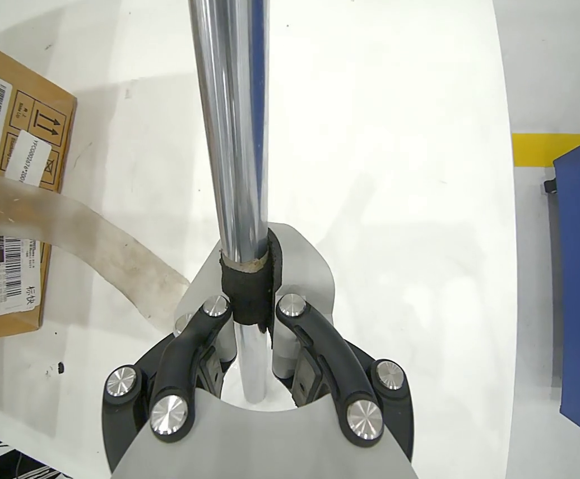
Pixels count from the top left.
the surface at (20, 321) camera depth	225 mm
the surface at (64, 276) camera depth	234 mm
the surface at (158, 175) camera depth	220 mm
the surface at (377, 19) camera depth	187 mm
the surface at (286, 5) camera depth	205 mm
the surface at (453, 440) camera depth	155 mm
